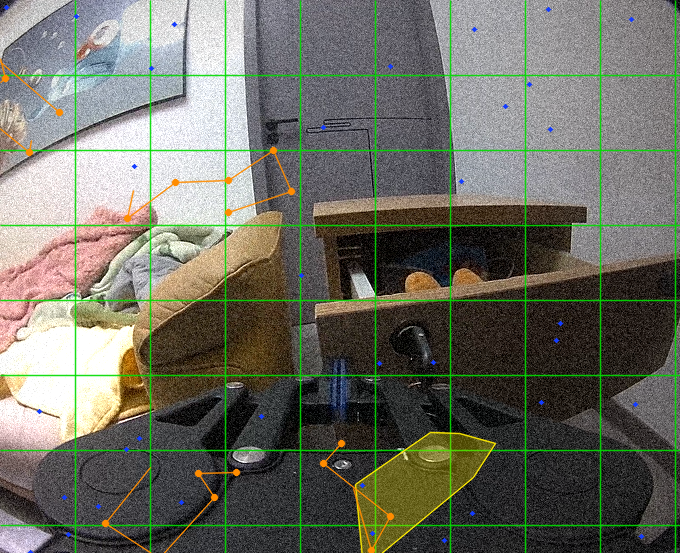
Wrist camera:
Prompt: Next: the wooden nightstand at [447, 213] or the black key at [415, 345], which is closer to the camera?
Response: black key

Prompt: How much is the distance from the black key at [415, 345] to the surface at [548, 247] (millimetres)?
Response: 408

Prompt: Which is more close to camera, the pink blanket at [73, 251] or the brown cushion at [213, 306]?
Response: brown cushion

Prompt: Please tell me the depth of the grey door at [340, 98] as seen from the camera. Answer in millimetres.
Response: 1286

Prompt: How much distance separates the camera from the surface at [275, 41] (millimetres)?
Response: 1143

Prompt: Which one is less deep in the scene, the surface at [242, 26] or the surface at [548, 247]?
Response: surface at [548, 247]

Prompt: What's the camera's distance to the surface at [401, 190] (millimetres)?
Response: 1462

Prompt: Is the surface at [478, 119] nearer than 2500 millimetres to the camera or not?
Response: yes

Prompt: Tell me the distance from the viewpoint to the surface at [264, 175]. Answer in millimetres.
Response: 1259

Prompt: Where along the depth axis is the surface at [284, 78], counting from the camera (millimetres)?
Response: 1211

